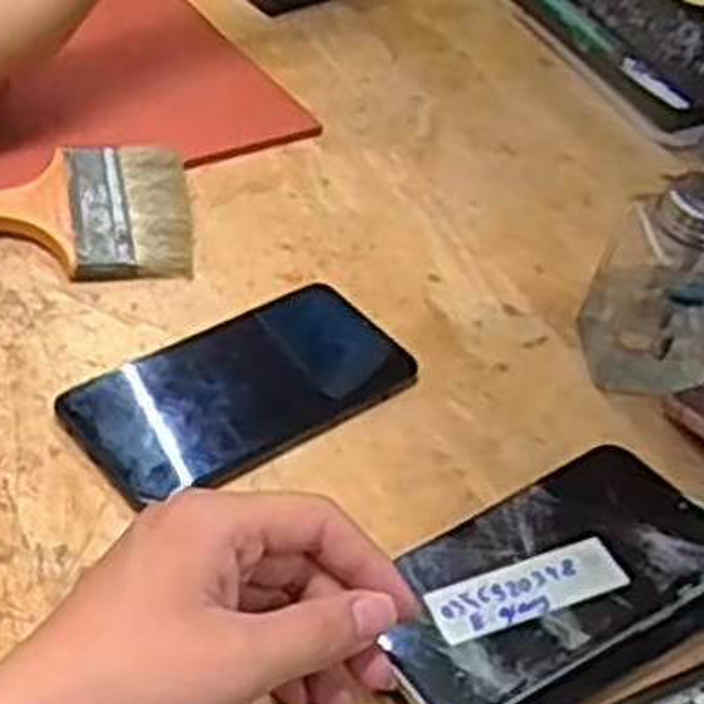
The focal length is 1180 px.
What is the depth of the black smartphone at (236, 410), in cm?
52.9
